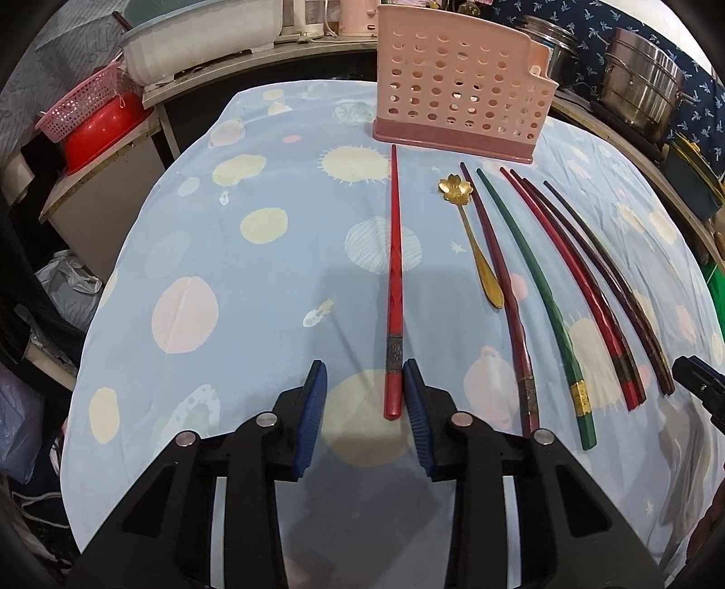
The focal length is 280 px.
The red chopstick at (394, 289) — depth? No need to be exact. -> The red chopstick at (394, 289) sits about 15 cm away.
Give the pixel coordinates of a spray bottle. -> There isn't a spray bottle in this view.
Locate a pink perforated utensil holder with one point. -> (457, 91)
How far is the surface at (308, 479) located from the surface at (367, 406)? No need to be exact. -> 4 cm or so.
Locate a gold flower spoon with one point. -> (471, 230)
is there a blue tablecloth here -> yes
